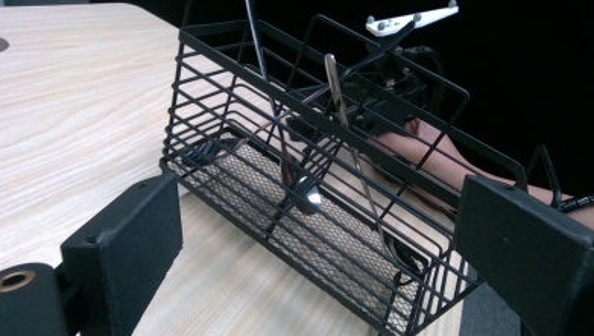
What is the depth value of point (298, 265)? 20.6 centimetres
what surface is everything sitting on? A light wood-grain tabletop.
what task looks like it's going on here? Someone seems to be placing metal utensils into a wire basket or taking them out.
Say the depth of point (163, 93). 36.1 centimetres
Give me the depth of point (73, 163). 24.9 centimetres
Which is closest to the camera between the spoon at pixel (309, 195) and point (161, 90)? the spoon at pixel (309, 195)
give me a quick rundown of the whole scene A black wire basket with a mesh bottom sits on a pale wood-grain table, holding a few shiny metal utensils. Two dark gripper jaws frame the view in the foreground. Behind the basket a person's arm reaches in near some black hardware, against a dark background.
